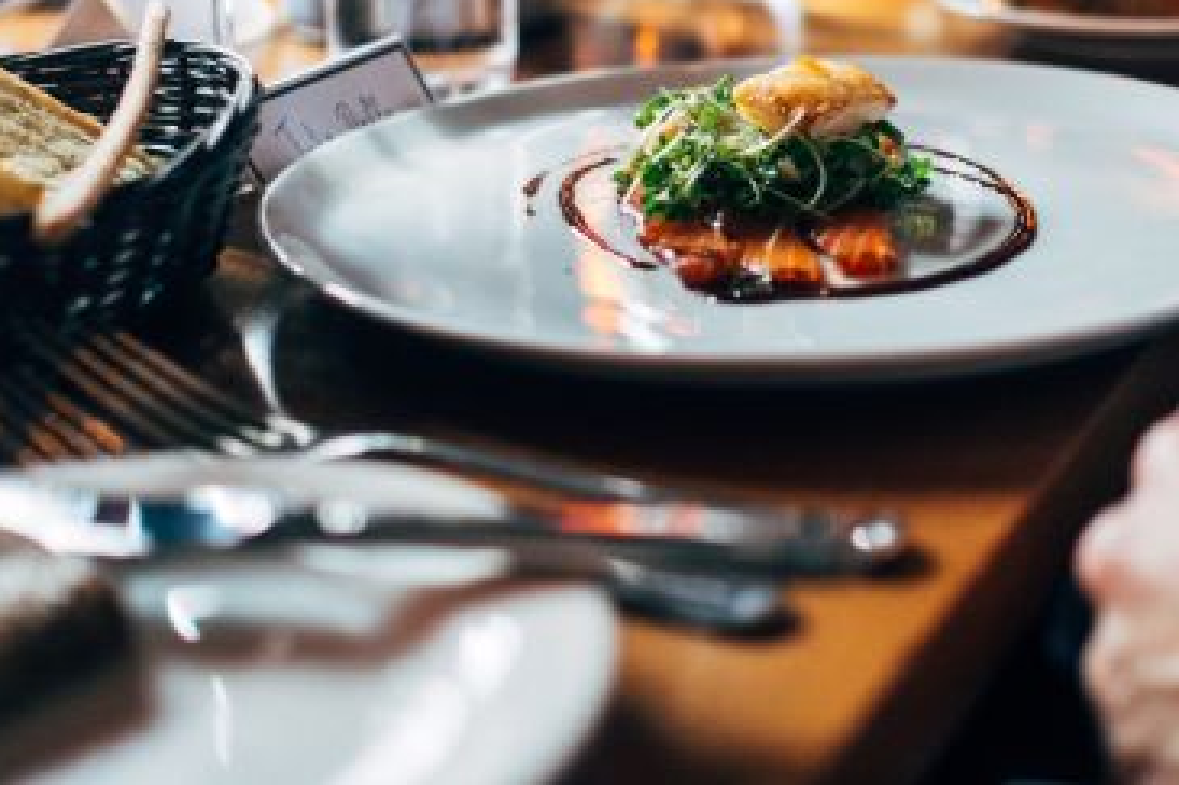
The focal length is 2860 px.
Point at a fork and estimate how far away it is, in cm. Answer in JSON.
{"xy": [269, 431], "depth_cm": 65.3}
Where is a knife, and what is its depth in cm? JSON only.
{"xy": [363, 524], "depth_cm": 59.5}
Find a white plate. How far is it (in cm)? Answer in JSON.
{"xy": [573, 302], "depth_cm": 74.8}
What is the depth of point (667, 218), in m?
0.808
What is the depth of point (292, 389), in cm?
71.8
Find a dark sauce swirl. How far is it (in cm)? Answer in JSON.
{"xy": [828, 289], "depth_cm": 75.5}
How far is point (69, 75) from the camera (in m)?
0.836
